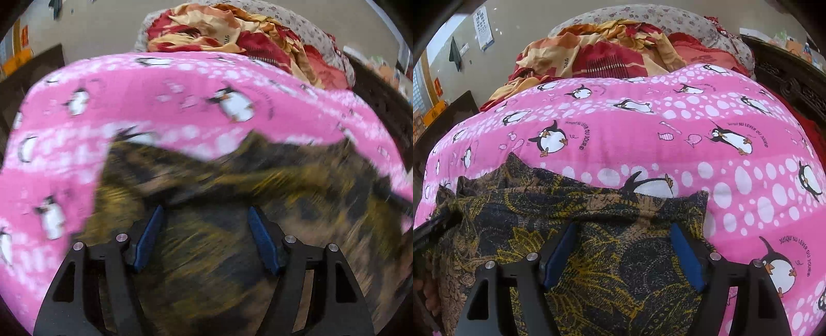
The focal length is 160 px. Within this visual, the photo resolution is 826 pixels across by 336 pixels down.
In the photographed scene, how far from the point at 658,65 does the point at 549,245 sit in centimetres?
62.0

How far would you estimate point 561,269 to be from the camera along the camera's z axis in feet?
0.246

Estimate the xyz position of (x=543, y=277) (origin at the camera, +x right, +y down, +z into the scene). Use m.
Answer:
(-0.036, 0.044, 0.058)

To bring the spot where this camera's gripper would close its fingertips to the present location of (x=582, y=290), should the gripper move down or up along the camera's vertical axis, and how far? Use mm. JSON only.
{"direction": "down", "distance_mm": 33}

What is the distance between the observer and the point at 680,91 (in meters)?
0.215

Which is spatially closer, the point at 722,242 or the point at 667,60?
the point at 722,242

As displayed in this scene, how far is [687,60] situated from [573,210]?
66.9 cm

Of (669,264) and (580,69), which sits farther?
(580,69)

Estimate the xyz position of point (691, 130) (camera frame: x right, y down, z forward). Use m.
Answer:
(0.072, -0.052, 0.145)

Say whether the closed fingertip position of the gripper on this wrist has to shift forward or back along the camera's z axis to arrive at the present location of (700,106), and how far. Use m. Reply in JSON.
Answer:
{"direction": "forward", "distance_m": 0.043}

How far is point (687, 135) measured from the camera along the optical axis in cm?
14.1

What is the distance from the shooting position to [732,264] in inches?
2.33

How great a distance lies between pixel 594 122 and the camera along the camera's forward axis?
157 millimetres

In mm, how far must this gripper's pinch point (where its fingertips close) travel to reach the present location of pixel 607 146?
68

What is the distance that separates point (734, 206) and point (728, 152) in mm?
52

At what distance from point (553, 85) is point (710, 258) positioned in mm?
383

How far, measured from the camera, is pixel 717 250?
0.093m

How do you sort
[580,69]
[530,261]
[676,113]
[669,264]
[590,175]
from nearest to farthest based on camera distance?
[530,261]
[669,264]
[590,175]
[676,113]
[580,69]

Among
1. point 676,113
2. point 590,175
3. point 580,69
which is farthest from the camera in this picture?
point 580,69

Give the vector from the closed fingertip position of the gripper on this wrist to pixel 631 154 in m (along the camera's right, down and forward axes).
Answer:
(0.008, -0.058, 0.002)

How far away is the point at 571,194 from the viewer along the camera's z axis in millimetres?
106

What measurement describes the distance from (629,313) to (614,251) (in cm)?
4.3

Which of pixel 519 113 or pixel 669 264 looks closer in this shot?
pixel 669 264

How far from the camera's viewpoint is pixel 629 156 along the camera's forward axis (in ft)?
0.427

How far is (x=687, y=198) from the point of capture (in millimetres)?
102

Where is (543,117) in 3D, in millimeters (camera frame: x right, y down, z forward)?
(-103, -83, 182)

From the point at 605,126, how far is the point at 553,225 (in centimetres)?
10.3
